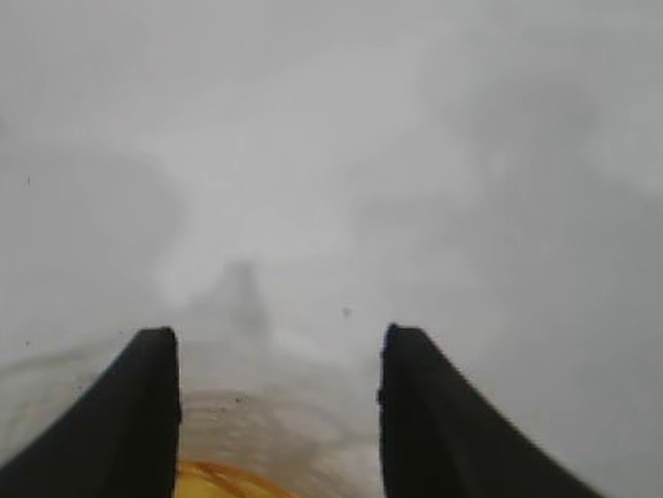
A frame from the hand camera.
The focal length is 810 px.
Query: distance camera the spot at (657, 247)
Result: roughly 0.295 meters
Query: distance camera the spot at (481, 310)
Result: roughly 0.282 meters
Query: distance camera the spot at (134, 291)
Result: roughly 0.263 meters
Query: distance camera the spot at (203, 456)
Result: roughly 0.264 meters
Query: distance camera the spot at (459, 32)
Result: roughly 0.289 meters
